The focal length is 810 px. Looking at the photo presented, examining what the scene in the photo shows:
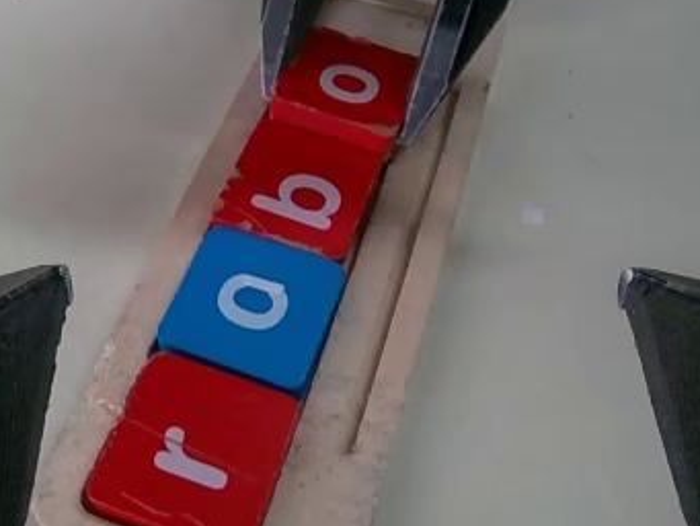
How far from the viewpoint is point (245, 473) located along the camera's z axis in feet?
0.481

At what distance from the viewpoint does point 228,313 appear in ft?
0.544

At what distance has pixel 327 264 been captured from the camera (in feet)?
0.573

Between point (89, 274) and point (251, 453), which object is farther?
point (89, 274)

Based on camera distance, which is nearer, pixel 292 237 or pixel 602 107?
pixel 292 237

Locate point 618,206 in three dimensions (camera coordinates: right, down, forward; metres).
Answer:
(0.065, -0.014, 0.202)

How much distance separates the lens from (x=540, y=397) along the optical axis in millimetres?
172

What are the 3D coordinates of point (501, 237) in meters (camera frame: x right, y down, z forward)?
(0.035, -0.006, 0.194)

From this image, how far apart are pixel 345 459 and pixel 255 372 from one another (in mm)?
24

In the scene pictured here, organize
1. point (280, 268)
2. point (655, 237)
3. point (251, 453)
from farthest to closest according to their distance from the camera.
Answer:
1. point (655, 237)
2. point (280, 268)
3. point (251, 453)

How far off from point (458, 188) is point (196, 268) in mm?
66

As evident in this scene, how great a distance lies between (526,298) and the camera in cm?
18.5

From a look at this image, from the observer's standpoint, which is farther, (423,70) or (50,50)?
(50,50)

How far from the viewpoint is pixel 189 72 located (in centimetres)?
21.7

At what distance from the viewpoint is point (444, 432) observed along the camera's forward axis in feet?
0.543

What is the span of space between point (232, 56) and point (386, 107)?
0.168ft

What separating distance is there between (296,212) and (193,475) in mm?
63

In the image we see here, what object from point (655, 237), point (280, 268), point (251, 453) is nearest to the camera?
point (251, 453)

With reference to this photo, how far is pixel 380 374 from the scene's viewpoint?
0.167 m

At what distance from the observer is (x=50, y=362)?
0.097 m

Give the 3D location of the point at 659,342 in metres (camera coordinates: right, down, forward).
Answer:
(0.036, 0.009, 0.099)

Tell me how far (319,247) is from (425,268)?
0.024m

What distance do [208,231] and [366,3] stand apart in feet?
0.312
